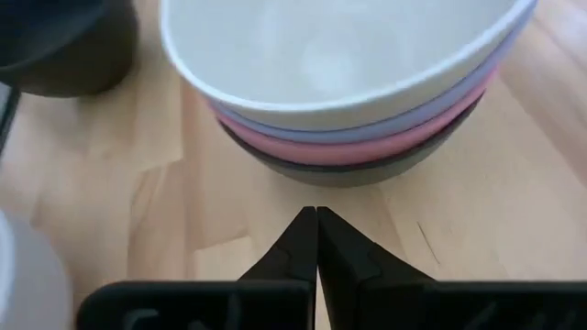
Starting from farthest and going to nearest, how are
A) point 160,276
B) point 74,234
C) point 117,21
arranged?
point 117,21 → point 74,234 → point 160,276

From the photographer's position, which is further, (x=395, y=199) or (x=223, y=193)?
(x=223, y=193)

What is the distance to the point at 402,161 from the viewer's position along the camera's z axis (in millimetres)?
122

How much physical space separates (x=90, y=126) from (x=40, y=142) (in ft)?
0.178

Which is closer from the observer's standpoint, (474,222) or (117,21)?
(474,222)

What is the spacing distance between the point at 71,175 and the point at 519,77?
36.9 cm

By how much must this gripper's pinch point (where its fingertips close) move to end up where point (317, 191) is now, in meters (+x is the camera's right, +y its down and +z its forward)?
(0.007, -0.002, 0.094)

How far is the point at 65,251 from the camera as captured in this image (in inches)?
8.80

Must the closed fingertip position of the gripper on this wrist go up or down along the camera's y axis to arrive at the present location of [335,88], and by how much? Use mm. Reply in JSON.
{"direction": "up", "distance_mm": 65}

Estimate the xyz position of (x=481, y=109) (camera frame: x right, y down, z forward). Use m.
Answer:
(0.132, -0.040, 0.207)

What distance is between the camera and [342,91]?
0.173 metres

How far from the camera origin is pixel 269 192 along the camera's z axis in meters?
0.210

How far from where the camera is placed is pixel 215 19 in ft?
0.487

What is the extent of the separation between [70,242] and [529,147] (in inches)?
13.07

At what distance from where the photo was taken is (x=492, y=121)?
7.92 inches

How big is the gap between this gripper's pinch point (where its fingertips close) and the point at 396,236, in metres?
0.090

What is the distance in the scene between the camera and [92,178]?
0.830 feet

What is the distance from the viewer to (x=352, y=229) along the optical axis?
86 mm

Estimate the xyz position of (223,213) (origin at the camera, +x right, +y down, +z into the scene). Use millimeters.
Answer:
(-49, 32, 211)

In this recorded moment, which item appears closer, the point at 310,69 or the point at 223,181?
the point at 310,69

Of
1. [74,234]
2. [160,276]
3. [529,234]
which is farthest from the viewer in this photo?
[74,234]

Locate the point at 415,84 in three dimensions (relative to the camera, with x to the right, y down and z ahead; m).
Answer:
(0.036, -0.024, 0.086)

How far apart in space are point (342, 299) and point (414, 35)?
14.6cm

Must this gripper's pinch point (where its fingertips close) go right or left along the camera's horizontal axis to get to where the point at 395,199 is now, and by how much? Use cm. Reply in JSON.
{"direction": "right", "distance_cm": 5.5}

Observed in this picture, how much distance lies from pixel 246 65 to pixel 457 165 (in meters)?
0.146

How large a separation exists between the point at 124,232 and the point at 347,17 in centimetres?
21.5

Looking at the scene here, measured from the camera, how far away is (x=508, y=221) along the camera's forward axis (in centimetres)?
17.0
